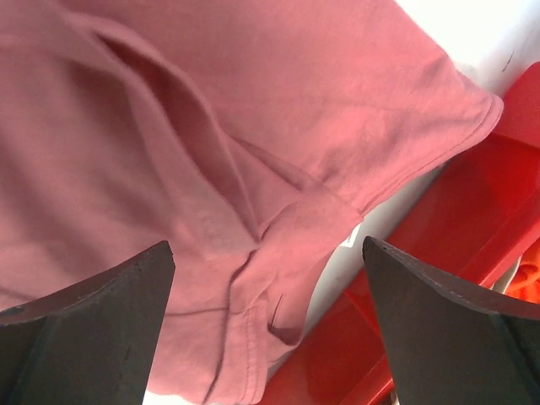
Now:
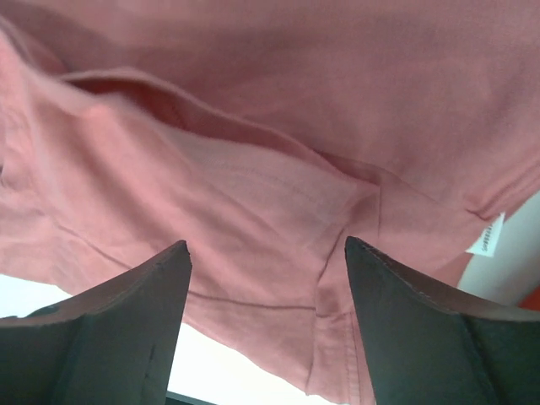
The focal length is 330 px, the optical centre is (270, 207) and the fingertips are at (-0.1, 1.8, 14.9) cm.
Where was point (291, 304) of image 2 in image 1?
[201, 307]
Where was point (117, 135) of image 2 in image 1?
[50, 86]
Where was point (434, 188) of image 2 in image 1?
[347, 193]
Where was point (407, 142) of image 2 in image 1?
[333, 157]
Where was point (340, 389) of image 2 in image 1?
[240, 385]
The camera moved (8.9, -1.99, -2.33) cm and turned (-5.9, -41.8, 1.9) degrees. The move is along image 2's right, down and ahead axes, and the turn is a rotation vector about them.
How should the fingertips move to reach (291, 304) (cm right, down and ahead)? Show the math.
Same point in image 1: (201, 307)
Lens distortion: small
Without the rotation = (201, 307) rotated by (5.9, 41.8, -1.9) degrees = (462, 278)
Parallax in x = 462 − 291 = 171 px
Pixels from centre = 462 − 270 = 192 px
Depth = (focal length × move right − pixels from centre × move ahead) ÷ parallax = (330 × 8.9 − 192 × (-2.33)) ÷ 171 = (2937 − (-447.36)) ÷ 171 = 3384.36 ÷ 171 = 19.8 cm
Right of the camera = (x − centre x) × depth ÷ focal length = (291 − 270) × 19.8 ÷ 330 = 1.3 cm
Down from the camera = (y − centre y) × depth ÷ focal length = (304 − 207) × 19.8 ÷ 330 = 5.8 cm
Offset = (right, down, depth) − fingertips = (1.3, 5.8, 19.8) − (-0.1, 1.8, 14.9) = (1.4, 4.0, 4.9) cm
If I closed now, would that point be between the fingertips? no
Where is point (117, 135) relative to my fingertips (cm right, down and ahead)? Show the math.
Same point in image 1: (50, 86)
Lens distortion: small
Without the rotation = (50, 86) rotated by (5.9, 41.8, -1.9) degrees = (311, 72)
Parallax in x = 311 − 117 = 194 px
Pixels from centre = 311 − 270 = 41 px
Depth = (focal length × move right − pixels from centre × move ahead) ÷ parallax = (330 × 8.9 − 41 × (-2.33)) ÷ 194 = (2937 − (-95.53)) ÷ 194 = 3032.53 ÷ 194 = 15.6 cm
Right of the camera = (x − centre x) × depth ÷ focal length = (117 − 270) × 15.6 ÷ 330 = -7.2 cm
Down from the camera = (y − centre y) × depth ÷ focal length = (135 − 207) × 15.6 ÷ 330 = -3.4 cm
Offset = (right, down, depth) − fingertips = (-7.2, -3.4, 15.6) − (-0.1, 1.8, 14.9) = (-7.1, -5.2, 0.7) cm
If I closed now, would that point be between the fingertips? no
